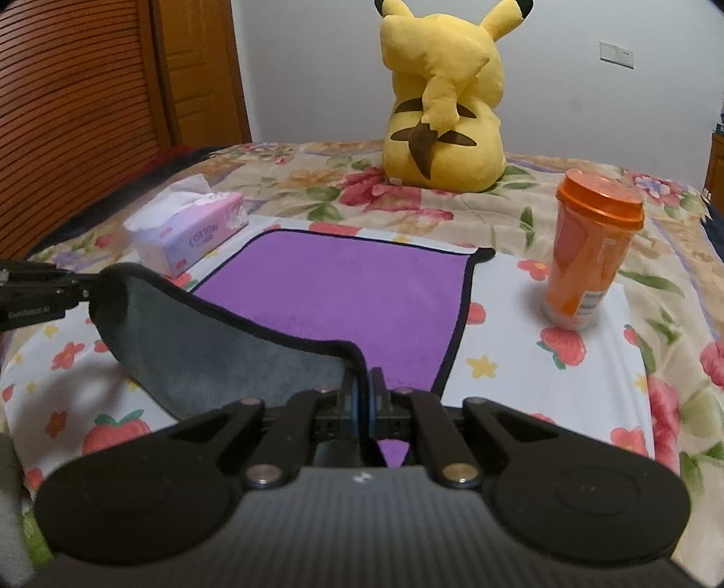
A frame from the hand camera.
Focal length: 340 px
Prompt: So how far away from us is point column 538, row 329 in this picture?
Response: 0.278m.

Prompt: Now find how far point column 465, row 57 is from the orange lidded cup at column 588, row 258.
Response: 0.406m.

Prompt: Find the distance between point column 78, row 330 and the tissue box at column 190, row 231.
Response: 0.206m.

